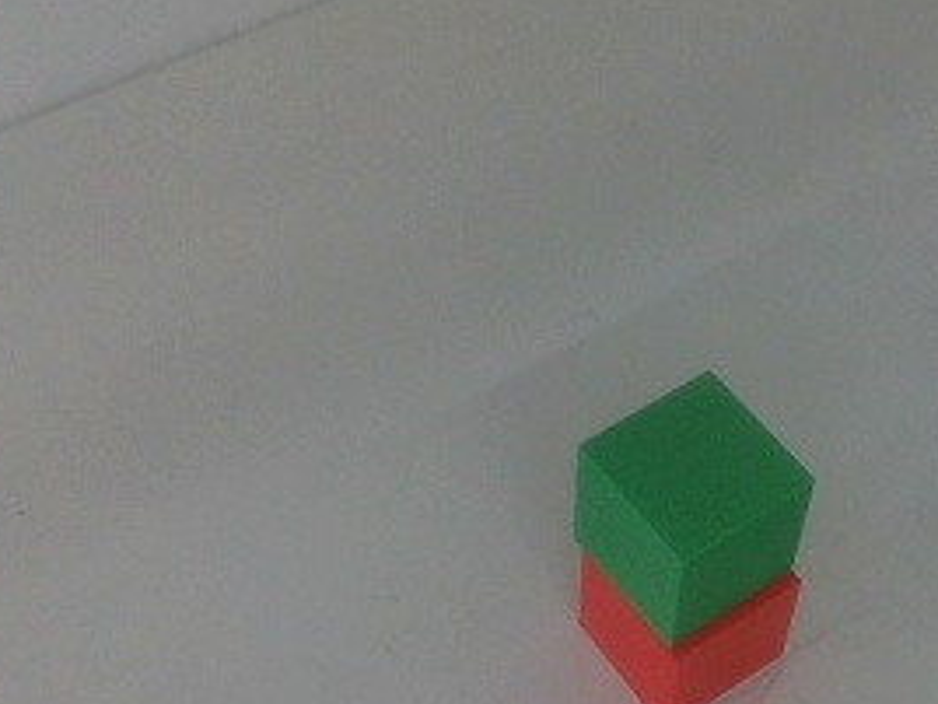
* **width of the green cube located at <694, 488> in scene:** 0.068 metres.
* **the green cube located at <694, 488> observed depth:** 0.449 metres.
